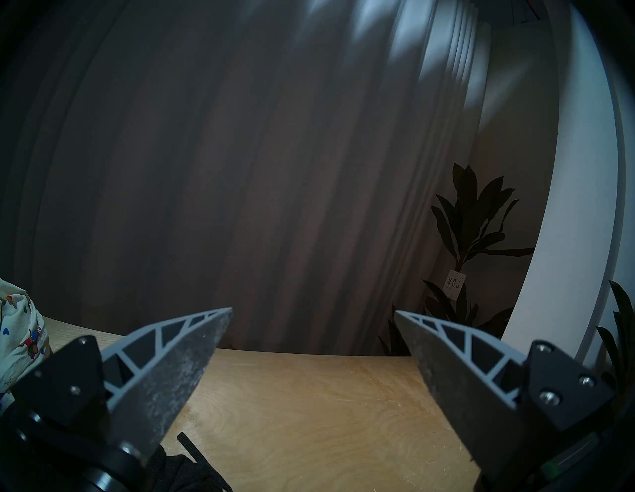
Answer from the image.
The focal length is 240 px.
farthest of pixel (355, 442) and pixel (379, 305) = pixel (379, 305)
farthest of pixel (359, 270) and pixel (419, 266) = pixel (419, 266)
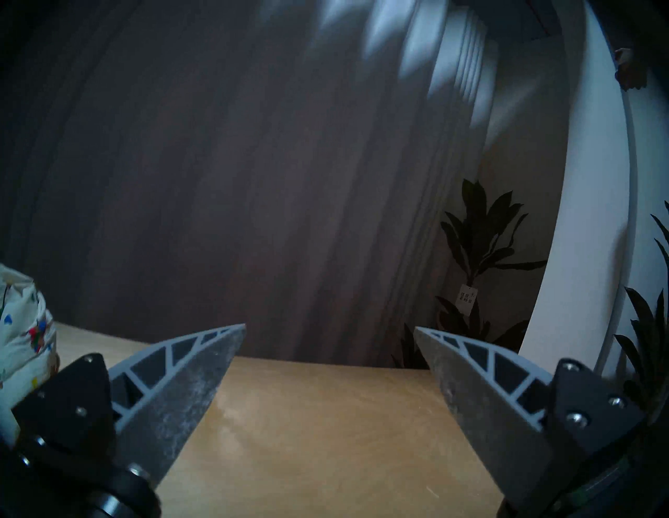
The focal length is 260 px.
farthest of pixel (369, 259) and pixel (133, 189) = pixel (369, 259)
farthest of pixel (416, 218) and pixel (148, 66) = pixel (416, 218)
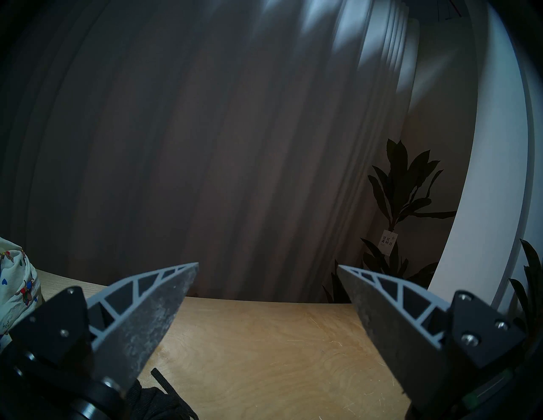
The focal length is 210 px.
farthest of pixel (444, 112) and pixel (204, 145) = pixel (444, 112)
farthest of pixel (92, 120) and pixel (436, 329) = pixel (92, 120)
